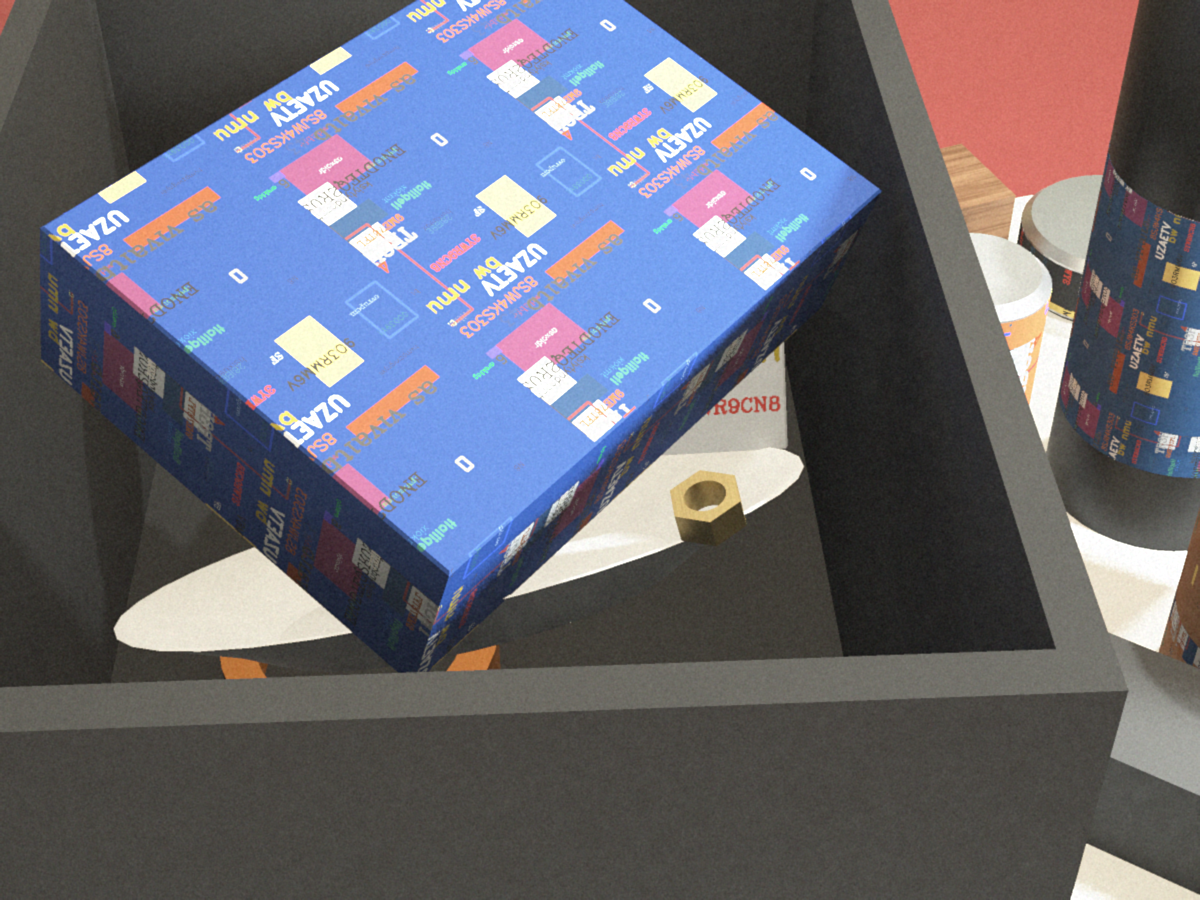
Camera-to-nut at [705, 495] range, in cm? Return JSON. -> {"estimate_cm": 53.0}
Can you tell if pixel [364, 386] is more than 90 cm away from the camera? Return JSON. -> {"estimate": false}
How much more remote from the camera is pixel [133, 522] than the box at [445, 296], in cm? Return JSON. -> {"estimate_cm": 24.1}
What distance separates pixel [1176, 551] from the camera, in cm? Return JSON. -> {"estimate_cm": 73.8}
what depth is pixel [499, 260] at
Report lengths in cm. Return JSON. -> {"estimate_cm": 50.1}
